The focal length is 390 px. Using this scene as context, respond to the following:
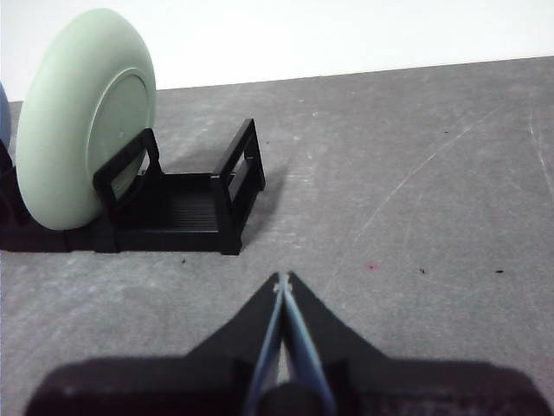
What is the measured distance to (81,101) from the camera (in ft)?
0.92

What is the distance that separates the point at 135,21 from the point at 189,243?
1.943 ft

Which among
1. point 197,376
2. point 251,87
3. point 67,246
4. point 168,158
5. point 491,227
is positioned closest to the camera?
point 197,376

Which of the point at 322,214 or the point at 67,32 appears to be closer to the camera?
the point at 67,32

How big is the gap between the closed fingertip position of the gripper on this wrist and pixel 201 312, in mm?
181

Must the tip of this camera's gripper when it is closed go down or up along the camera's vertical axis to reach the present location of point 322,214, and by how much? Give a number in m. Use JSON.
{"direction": "up", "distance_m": 0.022}

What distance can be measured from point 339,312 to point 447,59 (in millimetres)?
602

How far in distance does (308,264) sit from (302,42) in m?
0.54

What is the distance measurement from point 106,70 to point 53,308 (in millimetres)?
189

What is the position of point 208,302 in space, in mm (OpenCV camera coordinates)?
(-57, 72, 293)

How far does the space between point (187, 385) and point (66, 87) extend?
0.901ft

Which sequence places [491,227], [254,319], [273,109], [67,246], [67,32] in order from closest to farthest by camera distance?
[254,319]
[67,32]
[491,227]
[67,246]
[273,109]

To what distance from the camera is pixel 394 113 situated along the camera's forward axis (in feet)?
1.79

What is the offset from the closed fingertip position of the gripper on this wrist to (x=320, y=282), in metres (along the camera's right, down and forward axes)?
(0.027, 0.028, 0.174)

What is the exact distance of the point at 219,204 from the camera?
31.0 cm

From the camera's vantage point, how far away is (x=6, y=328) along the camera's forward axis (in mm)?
296

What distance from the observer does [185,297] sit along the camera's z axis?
301mm

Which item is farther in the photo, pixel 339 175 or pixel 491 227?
pixel 339 175

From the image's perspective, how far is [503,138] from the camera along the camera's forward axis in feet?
1.46

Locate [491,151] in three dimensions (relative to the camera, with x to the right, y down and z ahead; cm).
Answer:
(22.3, -6.0, 42.3)

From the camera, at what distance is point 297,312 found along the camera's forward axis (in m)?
0.10

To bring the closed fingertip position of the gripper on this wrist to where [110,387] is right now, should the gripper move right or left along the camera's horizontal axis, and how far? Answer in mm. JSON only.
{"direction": "left", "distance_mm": 24}

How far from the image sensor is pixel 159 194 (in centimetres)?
42.7

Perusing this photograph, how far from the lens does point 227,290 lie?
302mm

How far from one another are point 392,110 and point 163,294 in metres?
0.41

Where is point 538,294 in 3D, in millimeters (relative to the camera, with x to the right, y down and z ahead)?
(170, 58, 262)
